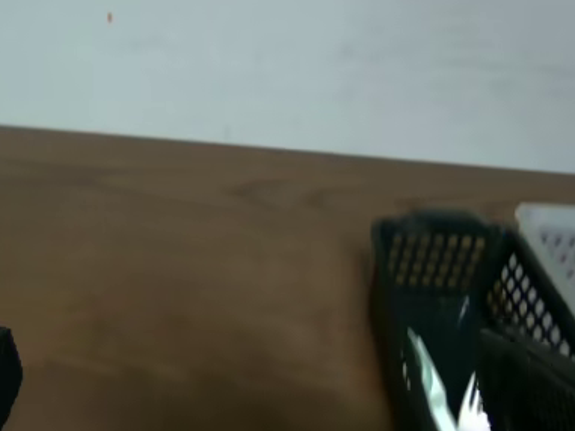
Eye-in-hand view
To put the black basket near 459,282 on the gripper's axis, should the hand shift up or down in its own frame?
down
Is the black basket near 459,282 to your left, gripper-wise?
no
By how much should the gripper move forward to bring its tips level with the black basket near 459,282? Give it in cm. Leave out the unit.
28.8
